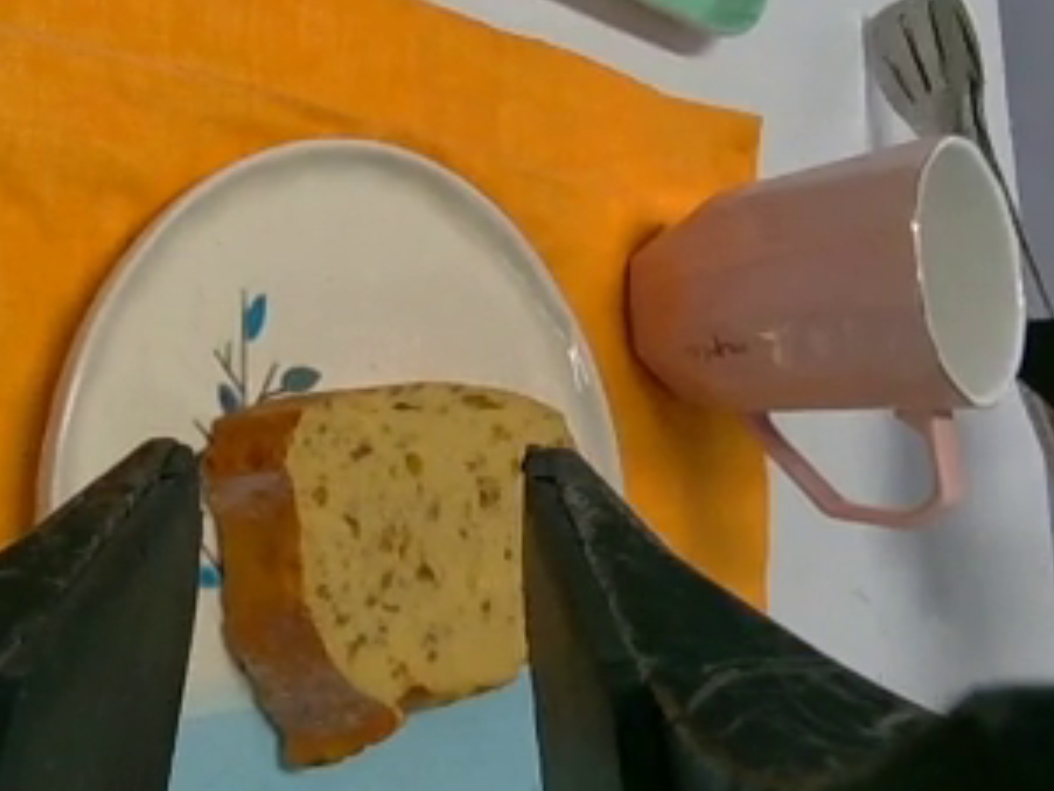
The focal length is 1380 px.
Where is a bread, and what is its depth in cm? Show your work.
Position in the image: (386, 554)
Edge pixels: (377, 385), (419, 707)
Apparent size = sqrt((419 - 377)^2 + (707 - 385)^2) = 325 px
Physical size: about 7.9 cm
Depth = focal length * physical size / apparent size = 1380 * 7.9 / 325 = 33.5 cm
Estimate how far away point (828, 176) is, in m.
0.428
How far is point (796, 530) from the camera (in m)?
0.544
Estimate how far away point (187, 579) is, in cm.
13.9
